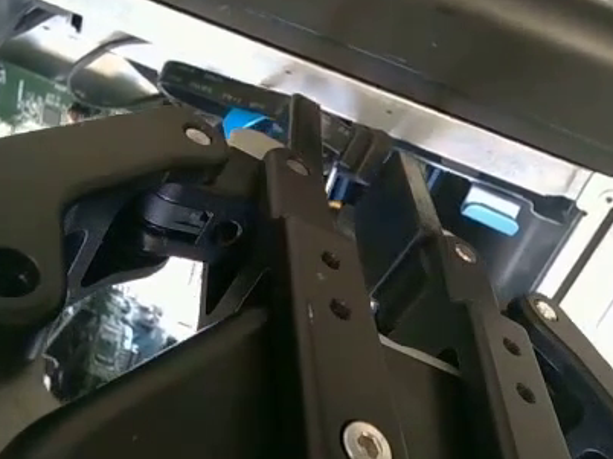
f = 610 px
<question>How distant is the surface at (x=214, y=372) from the surface at (x=423, y=426)?</question>
<answer>Roughly 28 mm.</answer>
<question>From the camera, how far is the surface at (x=253, y=200)?</question>
<answer>About 111 mm from the camera.</answer>
<question>Say how far the surface at (x=366, y=427) is from the surface at (x=249, y=250).</question>
<answer>Close to 49 mm.</answer>
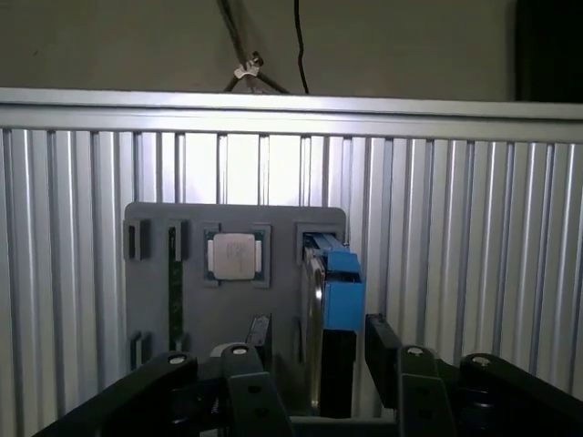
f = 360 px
<question>How distant is the surface at (x=270, y=229) from the surface at (x=209, y=284)?</question>
<answer>Roughly 76 mm.</answer>
<question>From the camera, how far is the surface at (x=209, y=284)?</question>
<answer>About 332 mm from the camera.</answer>
<question>Say how far the surface at (x=287, y=52) is from the surface at (x=523, y=59).</question>
<answer>Close to 704 mm.</answer>
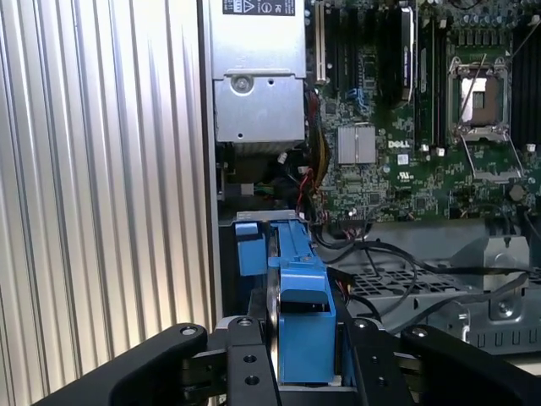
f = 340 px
<question>How distant is the surface at (x=308, y=70) from the surface at (x=186, y=385)?</question>
<answer>Roughly 347 mm.</answer>
<question>From the camera, how far is the surface at (x=36, y=186)?</question>
<answer>About 383 mm from the camera.</answer>
<question>Say how far the surface at (x=356, y=179) is from the surface at (x=36, y=186).</question>
<answer>Close to 372 mm.</answer>
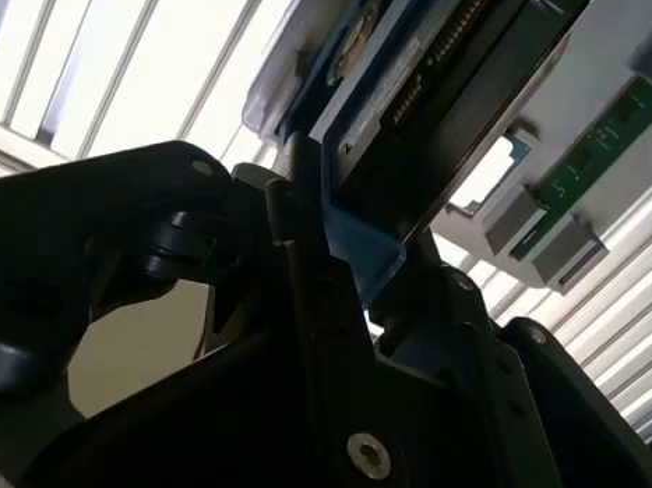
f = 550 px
<question>How distant is the surface at (x=337, y=306) from the surface at (x=330, y=398)?</question>
<answer>Roughly 19 mm.</answer>
<question>From the camera, how far is the surface at (x=337, y=306)?</question>
<answer>About 86 mm from the camera.</answer>
<question>Say how far the surface at (x=426, y=248) is from the surface at (x=285, y=31).</question>
<answer>Close to 161 mm.</answer>
